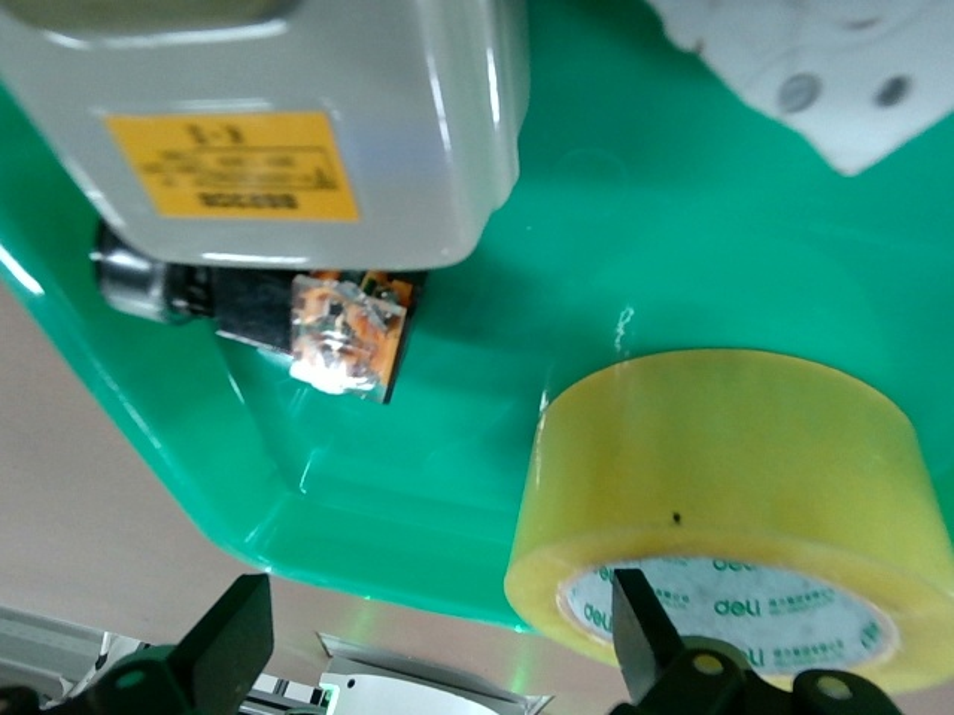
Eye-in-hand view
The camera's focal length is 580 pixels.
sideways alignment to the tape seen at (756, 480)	6.8 cm to the right
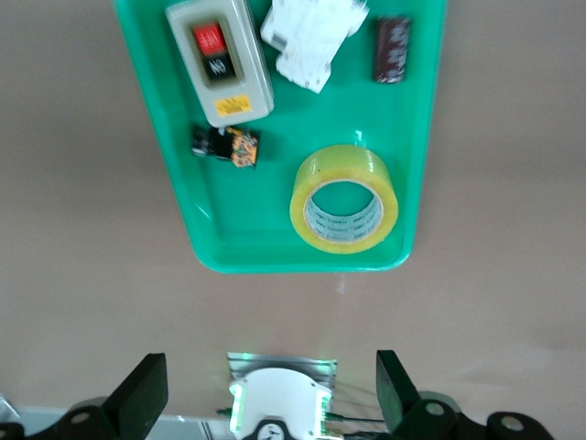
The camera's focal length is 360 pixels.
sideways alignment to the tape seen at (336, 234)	5.6 cm to the right
